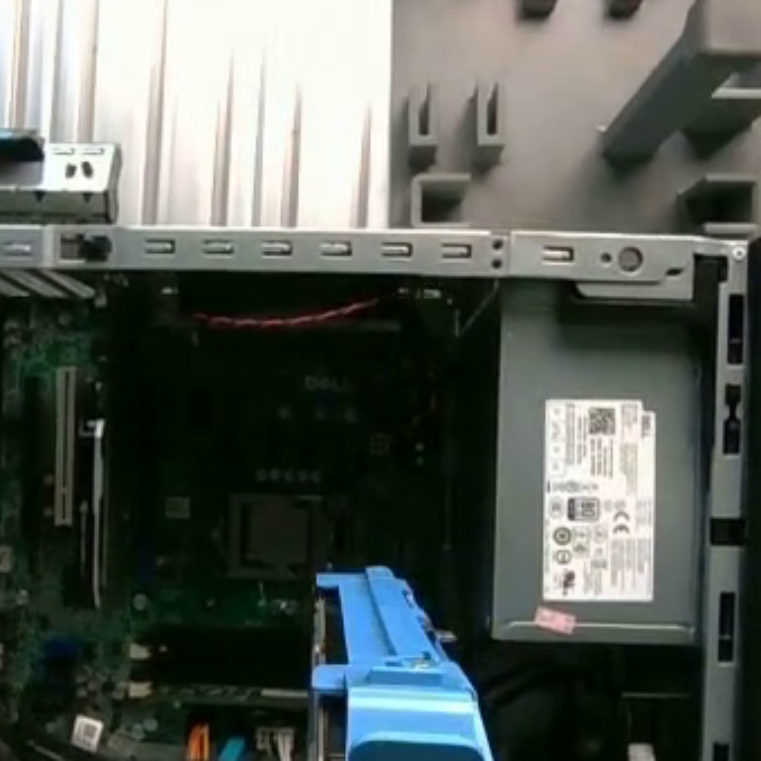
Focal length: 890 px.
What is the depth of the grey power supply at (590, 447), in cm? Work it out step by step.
Real size ≈ 9.0 cm
Opposite edges: (496, 447), (740, 449)
Size in pixels = √((740 − 496)² + (449 − 447)²) = 244 px
Distance = focal length × real size ÷ size in pixels = 890 × 9.0 ÷ 244 = 32.8 cm
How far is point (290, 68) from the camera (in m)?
0.501
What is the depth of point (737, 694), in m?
0.331
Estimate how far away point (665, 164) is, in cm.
48.8
